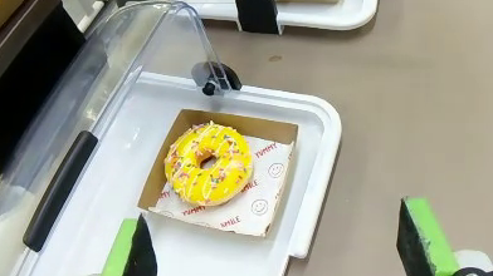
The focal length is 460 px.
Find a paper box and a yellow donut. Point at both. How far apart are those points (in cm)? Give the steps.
Paper box: pixel (248, 213), depth ≈ 45.1 cm
Yellow donut: pixel (215, 185), depth ≈ 44.9 cm
Gap across the image ≈ 4.5 cm
Depth gap = 45.1 - 44.9 = 0.2 cm
Total distance = √(gap across the image² + depth gap²) = √(4.5² + 0.2²) = 4.5 cm
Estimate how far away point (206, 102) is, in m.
0.536
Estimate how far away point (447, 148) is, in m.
0.466
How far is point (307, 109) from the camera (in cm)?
49.8
